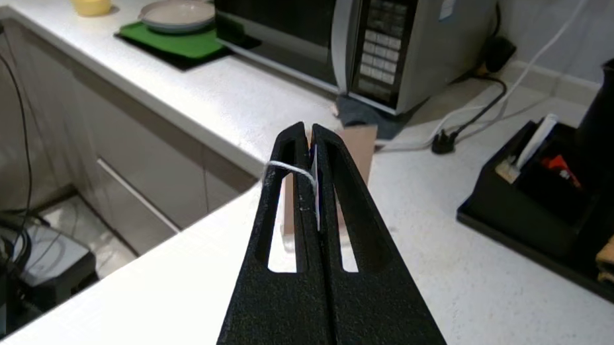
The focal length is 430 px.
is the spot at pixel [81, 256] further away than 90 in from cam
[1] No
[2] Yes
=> [1] No
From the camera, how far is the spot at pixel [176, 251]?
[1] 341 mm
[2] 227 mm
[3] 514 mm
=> [3] 514 mm
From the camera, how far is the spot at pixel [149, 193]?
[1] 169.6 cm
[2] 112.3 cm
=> [2] 112.3 cm
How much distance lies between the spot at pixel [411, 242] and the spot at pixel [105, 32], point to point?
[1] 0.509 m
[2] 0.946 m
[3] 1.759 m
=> [2] 0.946 m
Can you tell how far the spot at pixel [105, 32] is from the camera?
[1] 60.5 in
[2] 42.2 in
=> [2] 42.2 in
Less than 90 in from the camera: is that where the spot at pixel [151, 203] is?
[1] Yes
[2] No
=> [1] Yes
